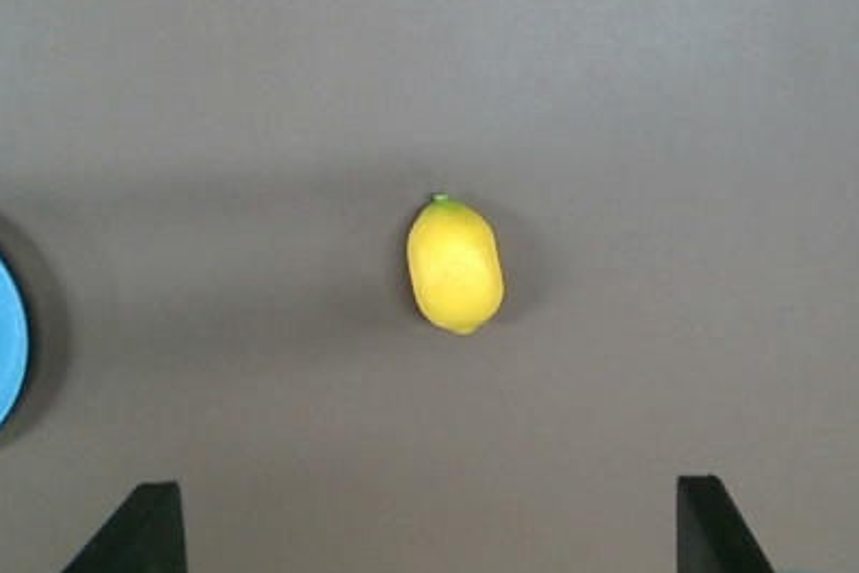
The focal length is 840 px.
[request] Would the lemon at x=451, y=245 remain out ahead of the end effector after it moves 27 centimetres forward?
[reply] Yes.
